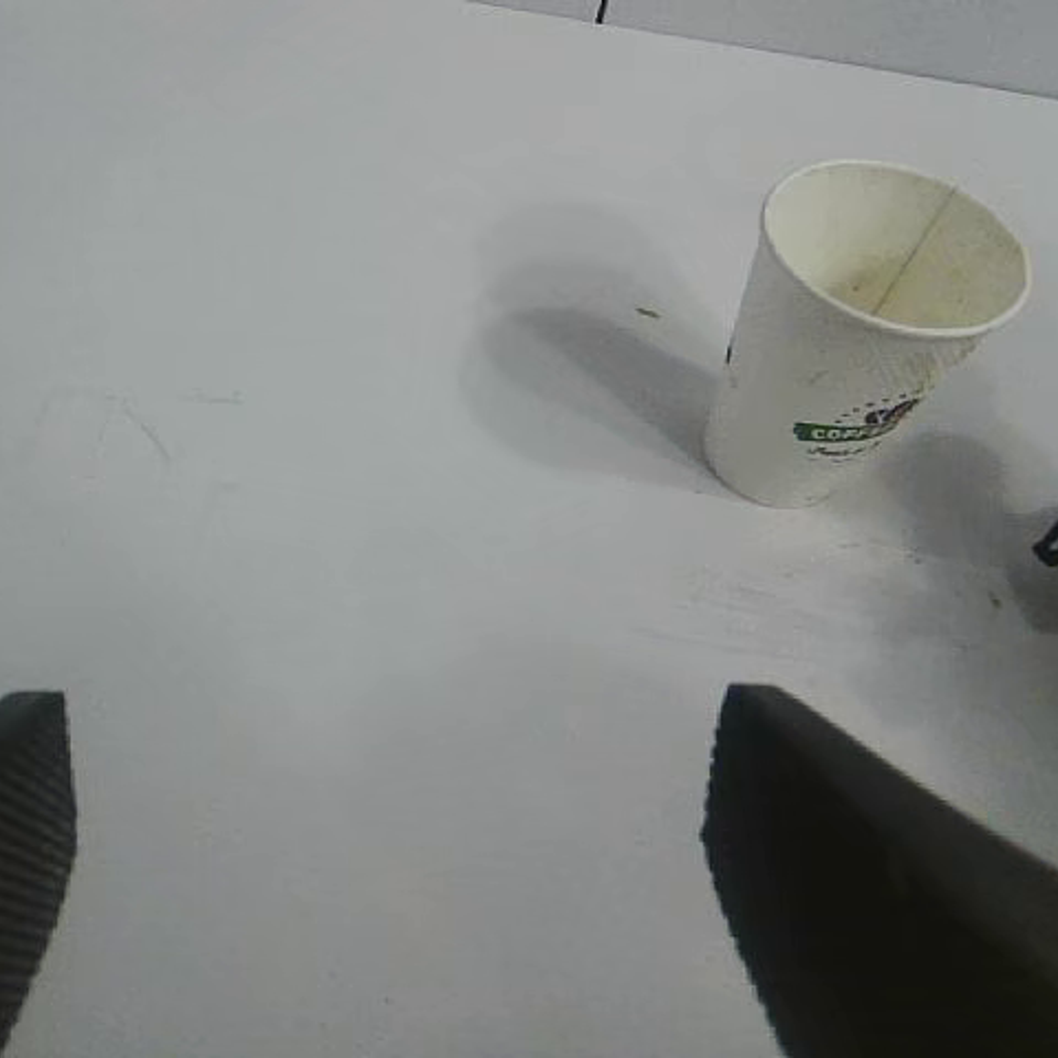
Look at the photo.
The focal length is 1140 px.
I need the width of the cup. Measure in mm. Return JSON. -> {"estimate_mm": 76}
